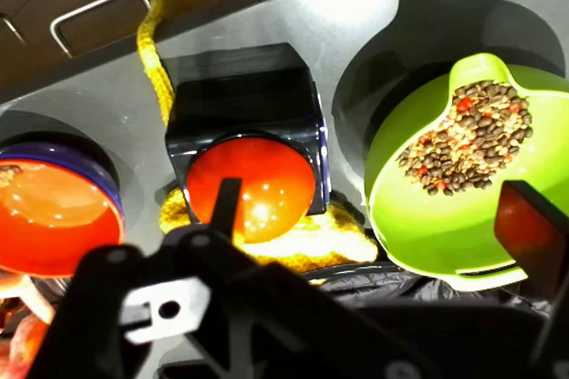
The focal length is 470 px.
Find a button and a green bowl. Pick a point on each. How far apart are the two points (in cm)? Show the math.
Button: pixel (284, 189), depth ~ 31.1 cm
Green bowl: pixel (568, 141), depth ~ 38.9 cm
Offset across the image ~ 23.5 cm
Depth offset = 38.9 - 31.1 = 7.8 cm
Straight-line distance = sqrt(offset across the image**2 + depth offset**2) = sqrt(23.5**2 + 7.8**2) = 24.8 cm
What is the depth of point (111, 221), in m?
0.425
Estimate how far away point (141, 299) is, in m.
0.107
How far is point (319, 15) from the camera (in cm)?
35.0
